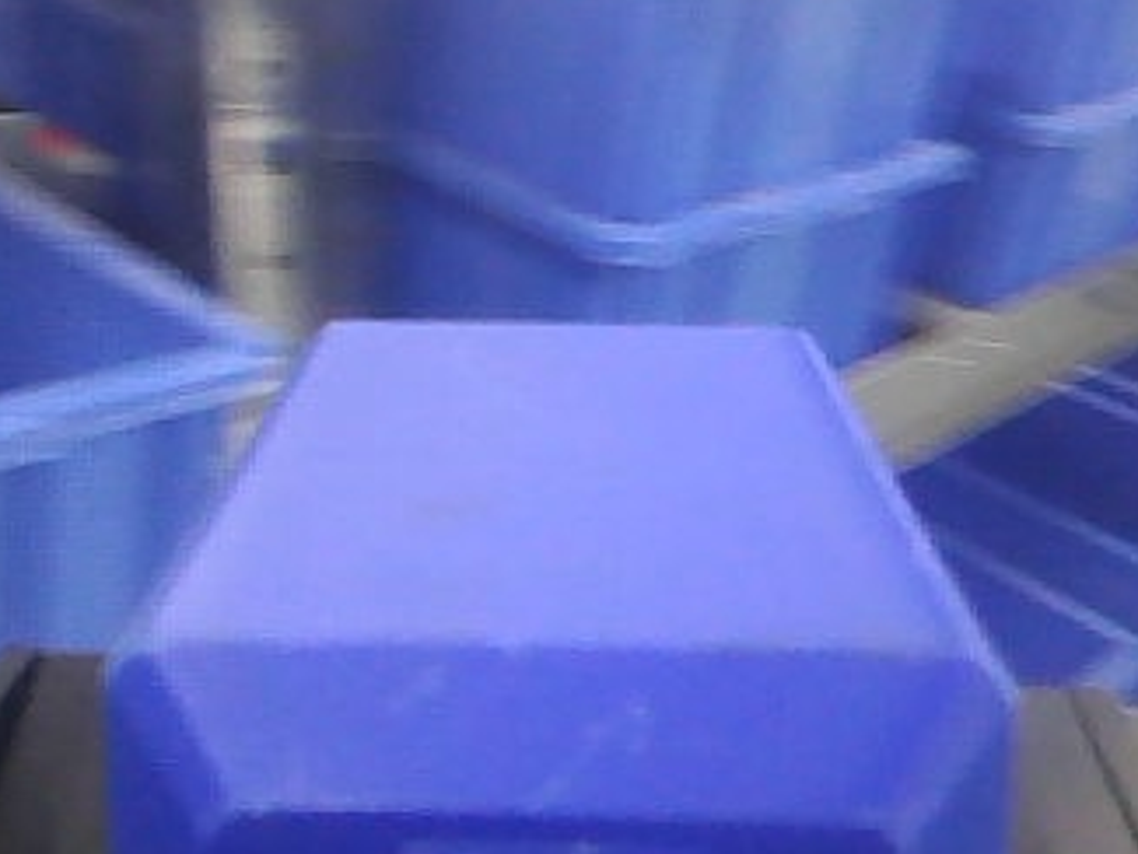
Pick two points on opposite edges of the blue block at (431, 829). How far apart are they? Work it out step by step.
Actual span: about 4.3 cm
Endpoints: (113, 829), (1003, 829)
Span in the image = 1003 - 113 = 890 px
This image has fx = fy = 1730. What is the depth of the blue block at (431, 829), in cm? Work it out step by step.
Depth = focal length * actual span / span in the image = 1730 * 4.3 / 890 = 8.4 cm
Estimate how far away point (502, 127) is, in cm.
89.0
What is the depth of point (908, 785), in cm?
7.7
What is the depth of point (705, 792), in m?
0.078
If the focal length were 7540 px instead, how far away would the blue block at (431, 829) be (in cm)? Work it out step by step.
Depth = focal length * actual span / span in the image = 7540 * 4.3 / 890 = 36.4 cm
